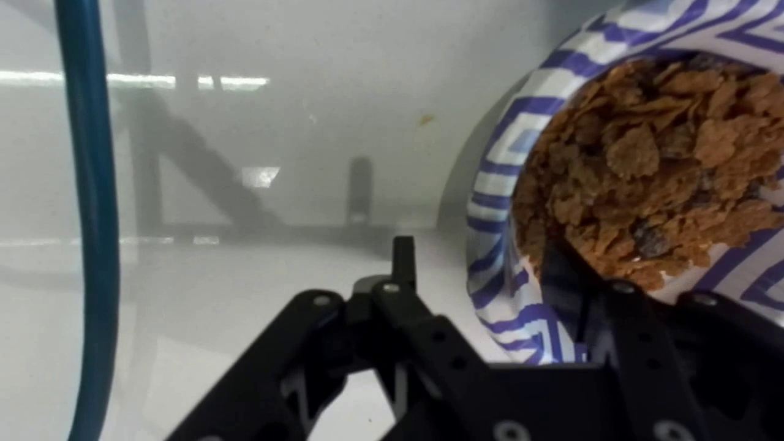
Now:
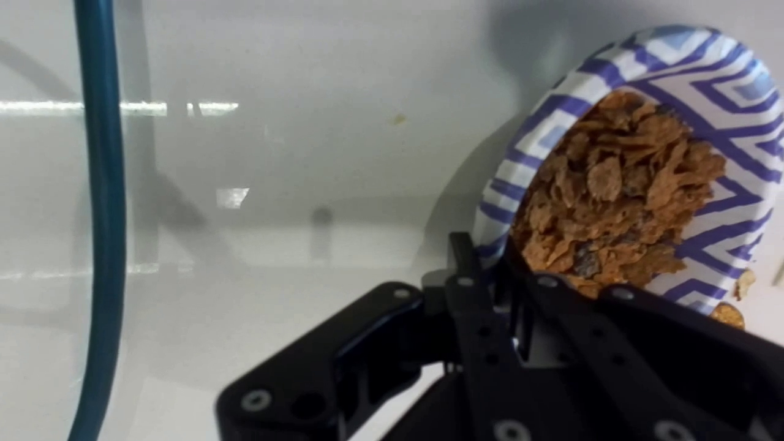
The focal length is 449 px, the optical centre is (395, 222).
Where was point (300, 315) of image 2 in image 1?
hidden
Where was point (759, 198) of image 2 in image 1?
out of view
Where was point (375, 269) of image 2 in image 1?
hidden
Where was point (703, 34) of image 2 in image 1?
out of view
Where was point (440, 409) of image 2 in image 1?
on the gripper
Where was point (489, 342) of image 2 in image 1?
on the gripper
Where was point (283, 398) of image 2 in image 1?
on the gripper
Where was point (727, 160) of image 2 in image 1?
out of view
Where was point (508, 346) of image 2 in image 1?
on the gripper
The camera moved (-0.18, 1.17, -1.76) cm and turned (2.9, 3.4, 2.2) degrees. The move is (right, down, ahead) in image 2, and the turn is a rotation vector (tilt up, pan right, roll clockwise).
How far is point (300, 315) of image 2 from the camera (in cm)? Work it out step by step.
Same point in image 1: hidden, so can't triangulate
Estimated depth: about 20.1 cm
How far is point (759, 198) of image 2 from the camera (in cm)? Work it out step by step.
Same point in image 1: out of view, so can't triangulate
Estimated depth: about 18.1 cm
